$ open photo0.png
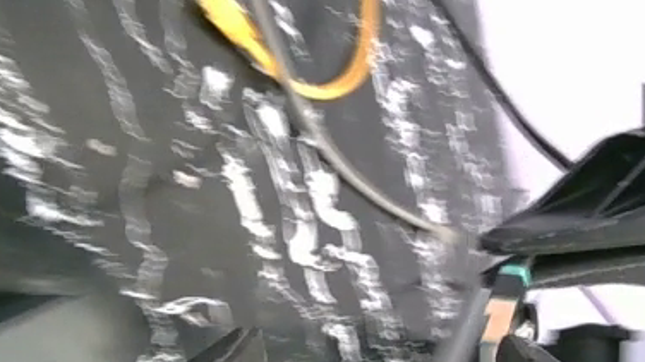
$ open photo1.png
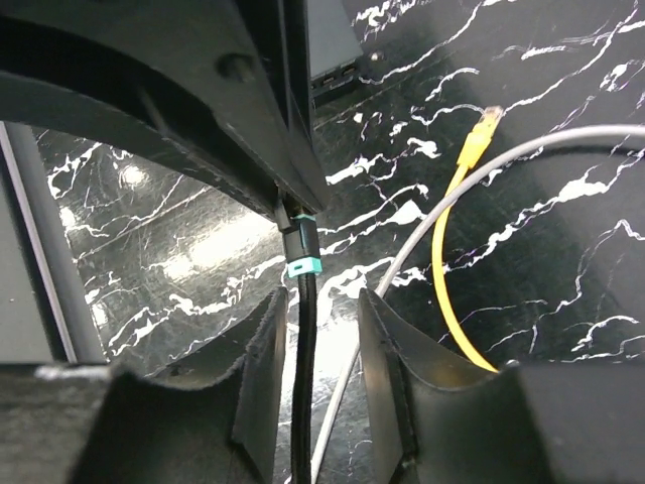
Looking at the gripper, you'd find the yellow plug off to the right in this shot.
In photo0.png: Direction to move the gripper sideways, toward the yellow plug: left.
